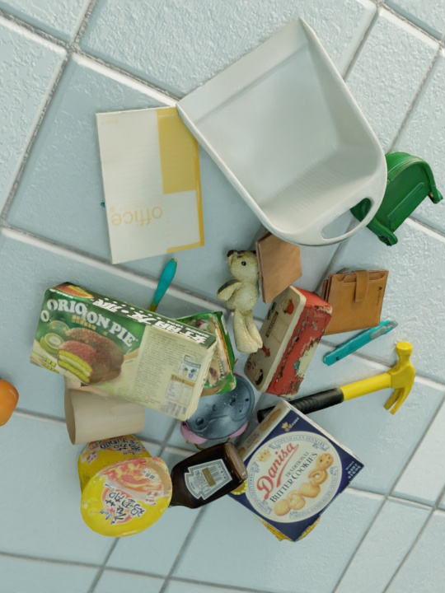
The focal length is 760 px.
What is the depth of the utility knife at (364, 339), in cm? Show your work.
Edges: (322, 361), (395, 320)
Physical size across the view ≈ 14.2 cm
Size in the image = √((395 - 322)² + (361 - 320)²) = 84 px
Depth = focal length × physical size / size in the image = 760 × 14.2 / 84 = 128.5 cm
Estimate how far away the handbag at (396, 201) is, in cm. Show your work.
Edges: (427, 162), (367, 228)
Physical size across the view ≈ 13.9 cm
Size in the image = √((427 - 367)² + (228 - 162)²) = 89 px
Depth = focal length × physical size / size in the image = 760 × 13.9 / 89 = 118.7 cm
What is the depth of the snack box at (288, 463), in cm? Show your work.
Edges: (323, 429), (253, 513)
Physical size across the view ≈ 18.3 cm
Size in the image = √((323 - 253)² + (513 - 429)²) = 109 px
Depth = focal length × physical size / size in the image = 760 × 18.3 / 109 = 127.6 cm
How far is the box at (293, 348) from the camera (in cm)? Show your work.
Edges: (309, 291), (262, 392)
Physical size across the view ≈ 17.7 cm
Size in the image = √((309 - 262)² + (392 - 291)²) = 111 px
Depth = focal length × physical size / size in the image = 760 × 17.7 / 111 = 121.2 cm
